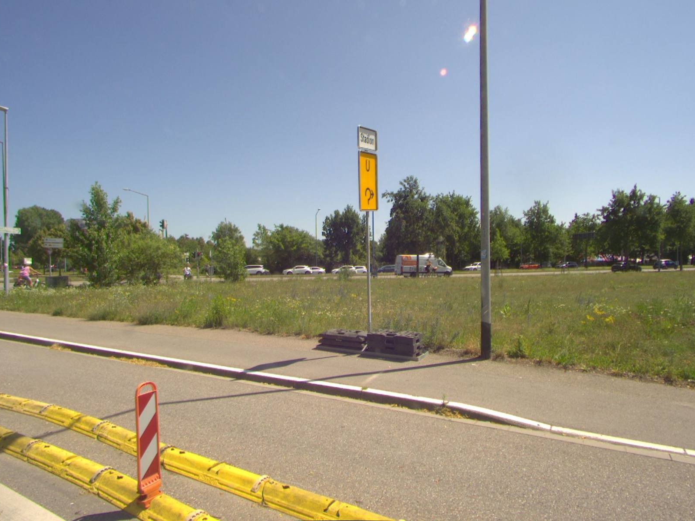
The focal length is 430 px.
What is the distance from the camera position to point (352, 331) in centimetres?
835

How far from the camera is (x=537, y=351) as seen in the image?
22.4 feet

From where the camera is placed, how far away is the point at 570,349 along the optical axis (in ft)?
22.1

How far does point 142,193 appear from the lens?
5048cm

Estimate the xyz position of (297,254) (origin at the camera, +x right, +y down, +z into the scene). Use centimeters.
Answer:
(-835, -91, 7044)

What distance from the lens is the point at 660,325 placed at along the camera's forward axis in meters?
9.08

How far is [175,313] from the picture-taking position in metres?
11.4

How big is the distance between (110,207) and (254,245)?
152 ft

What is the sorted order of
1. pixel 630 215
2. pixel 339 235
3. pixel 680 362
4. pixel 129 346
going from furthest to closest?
1. pixel 339 235
2. pixel 630 215
3. pixel 129 346
4. pixel 680 362

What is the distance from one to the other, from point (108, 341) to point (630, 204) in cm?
6050

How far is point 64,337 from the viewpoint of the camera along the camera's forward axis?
8.96 m

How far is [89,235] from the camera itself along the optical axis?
24.8 meters

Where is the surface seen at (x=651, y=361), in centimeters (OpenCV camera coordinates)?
(413, 132, 582)

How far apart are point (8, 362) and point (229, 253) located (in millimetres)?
24826

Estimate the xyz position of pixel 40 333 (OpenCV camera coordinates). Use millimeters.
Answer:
(-6949, 1592, 9531)

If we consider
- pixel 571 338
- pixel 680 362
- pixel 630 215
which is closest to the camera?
pixel 680 362

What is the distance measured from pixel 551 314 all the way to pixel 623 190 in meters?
55.1

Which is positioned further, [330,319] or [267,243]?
[267,243]

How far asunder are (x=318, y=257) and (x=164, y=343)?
65819 millimetres

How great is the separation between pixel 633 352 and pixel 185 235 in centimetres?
5953

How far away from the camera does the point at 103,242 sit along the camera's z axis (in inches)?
947

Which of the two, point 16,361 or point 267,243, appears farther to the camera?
point 267,243
